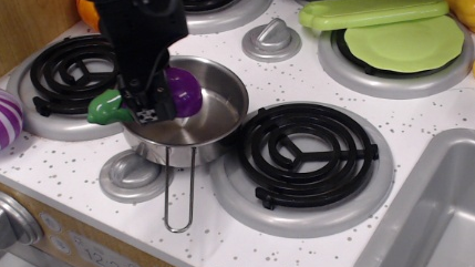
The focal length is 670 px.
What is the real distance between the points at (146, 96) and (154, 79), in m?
0.01
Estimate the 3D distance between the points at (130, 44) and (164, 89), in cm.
3.3
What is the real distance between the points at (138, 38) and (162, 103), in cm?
5.1
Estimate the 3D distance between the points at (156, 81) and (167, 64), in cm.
7.4
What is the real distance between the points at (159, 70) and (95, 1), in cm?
6.0
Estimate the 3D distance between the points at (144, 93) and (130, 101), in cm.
2.5
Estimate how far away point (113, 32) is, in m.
0.39
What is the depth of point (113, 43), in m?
0.40
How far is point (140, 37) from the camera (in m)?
0.40
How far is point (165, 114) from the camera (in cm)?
44.8
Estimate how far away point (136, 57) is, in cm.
39.9
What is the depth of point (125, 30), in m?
0.39
